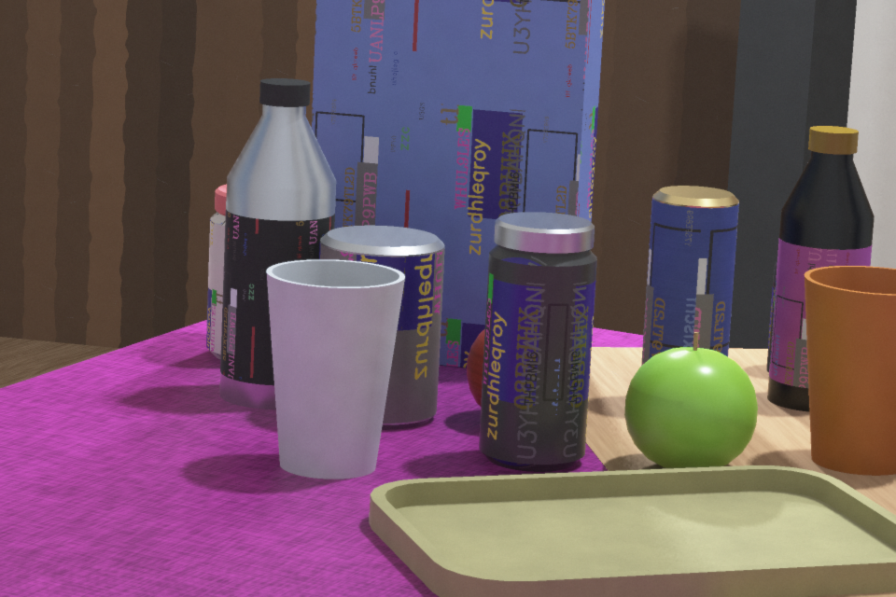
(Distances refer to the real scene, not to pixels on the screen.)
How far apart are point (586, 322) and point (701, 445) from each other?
0.308ft

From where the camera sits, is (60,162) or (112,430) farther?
(60,162)

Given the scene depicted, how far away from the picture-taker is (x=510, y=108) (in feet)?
5.901

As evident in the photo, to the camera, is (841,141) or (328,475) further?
(841,141)

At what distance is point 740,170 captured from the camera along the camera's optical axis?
3.145 meters

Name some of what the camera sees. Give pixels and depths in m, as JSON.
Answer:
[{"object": "tray", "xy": [639, 534], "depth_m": 1.483}, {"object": "cup", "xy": [331, 362], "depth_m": 1.548}]

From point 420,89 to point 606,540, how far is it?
438 mm

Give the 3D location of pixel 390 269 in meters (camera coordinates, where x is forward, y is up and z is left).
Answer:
(1.591, 0.016, 0.032)

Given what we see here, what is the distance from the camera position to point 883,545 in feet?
4.872

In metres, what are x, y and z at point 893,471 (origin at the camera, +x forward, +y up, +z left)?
(1.634, -0.099, -0.256)

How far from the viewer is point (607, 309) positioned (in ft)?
16.544

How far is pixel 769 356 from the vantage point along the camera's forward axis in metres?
1.868

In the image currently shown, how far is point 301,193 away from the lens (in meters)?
1.687

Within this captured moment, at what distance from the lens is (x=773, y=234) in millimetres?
3140

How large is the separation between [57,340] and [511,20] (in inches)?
140.61

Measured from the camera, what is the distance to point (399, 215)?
1.828 m

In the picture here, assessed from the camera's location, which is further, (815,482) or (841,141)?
(841,141)

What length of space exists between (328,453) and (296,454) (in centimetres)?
1.9
